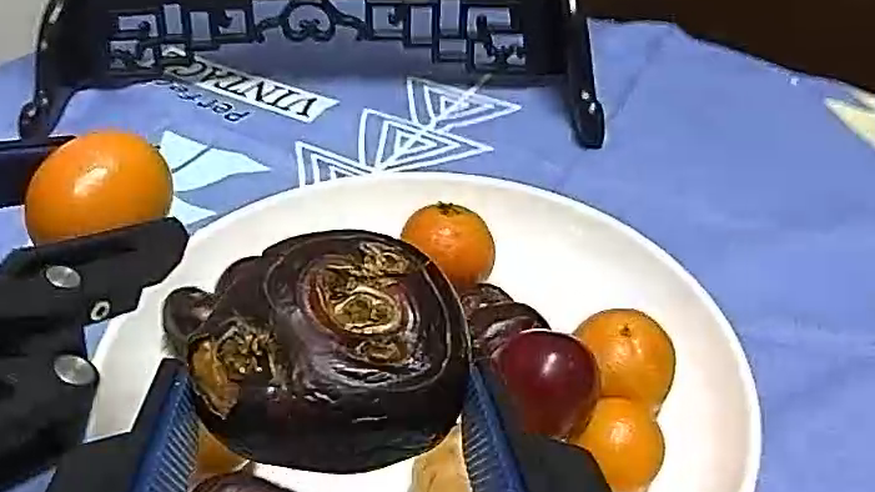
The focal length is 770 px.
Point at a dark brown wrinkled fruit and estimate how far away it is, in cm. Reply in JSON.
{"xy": [332, 352], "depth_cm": 11.2}
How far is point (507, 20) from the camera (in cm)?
51.6
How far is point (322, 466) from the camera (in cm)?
11.2
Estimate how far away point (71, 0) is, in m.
0.512
